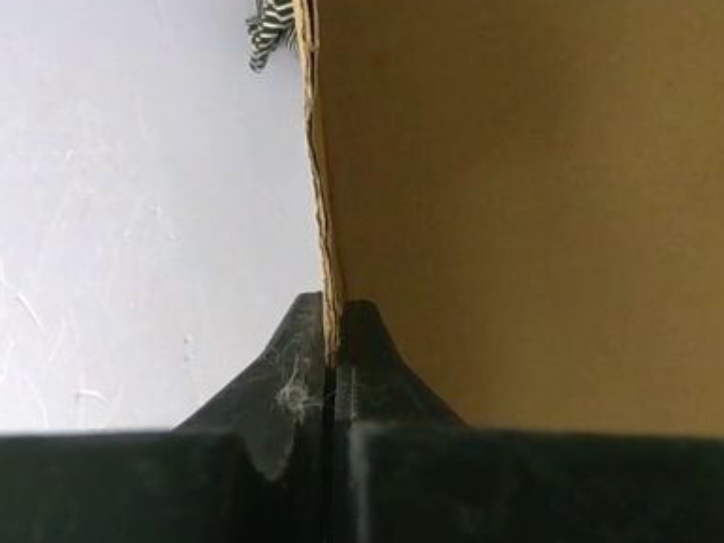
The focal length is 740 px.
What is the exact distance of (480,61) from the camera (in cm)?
16.3

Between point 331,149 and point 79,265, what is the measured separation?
1.676ft

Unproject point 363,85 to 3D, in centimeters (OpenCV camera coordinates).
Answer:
(0.0, -4.0, 15.8)

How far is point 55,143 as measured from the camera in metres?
0.626

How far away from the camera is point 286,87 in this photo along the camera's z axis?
2.285ft

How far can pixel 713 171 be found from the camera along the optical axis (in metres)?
0.183

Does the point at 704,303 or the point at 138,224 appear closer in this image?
the point at 704,303

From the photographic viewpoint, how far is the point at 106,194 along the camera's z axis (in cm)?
63.1

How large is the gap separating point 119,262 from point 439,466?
0.625 m

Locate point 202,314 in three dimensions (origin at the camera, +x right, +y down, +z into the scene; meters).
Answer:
(-0.137, 0.037, 0.633)

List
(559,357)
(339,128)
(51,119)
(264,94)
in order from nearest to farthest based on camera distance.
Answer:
1. (339,128)
2. (559,357)
3. (51,119)
4. (264,94)

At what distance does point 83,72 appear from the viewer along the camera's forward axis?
645 millimetres

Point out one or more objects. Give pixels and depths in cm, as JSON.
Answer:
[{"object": "panel", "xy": [615, 108], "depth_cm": 17.3}]

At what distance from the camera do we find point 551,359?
0.603ft

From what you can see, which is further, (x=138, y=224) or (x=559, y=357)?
(x=138, y=224)

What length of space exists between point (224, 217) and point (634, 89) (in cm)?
51.8

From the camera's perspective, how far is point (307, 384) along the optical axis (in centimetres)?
9.9

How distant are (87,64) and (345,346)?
62.0 cm
